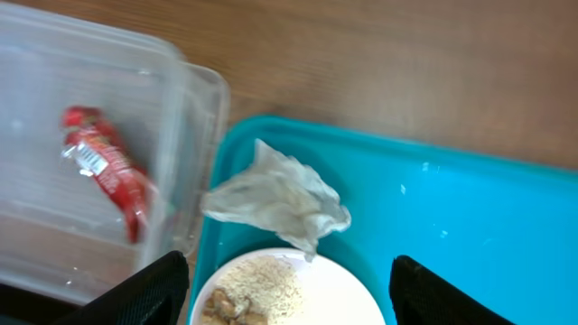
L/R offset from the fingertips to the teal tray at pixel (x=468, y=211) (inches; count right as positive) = 6.5
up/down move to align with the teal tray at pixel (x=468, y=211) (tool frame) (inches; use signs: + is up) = -3.4
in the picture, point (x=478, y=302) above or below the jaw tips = below
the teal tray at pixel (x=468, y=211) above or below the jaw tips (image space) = above
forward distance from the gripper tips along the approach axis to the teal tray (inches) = 6.0
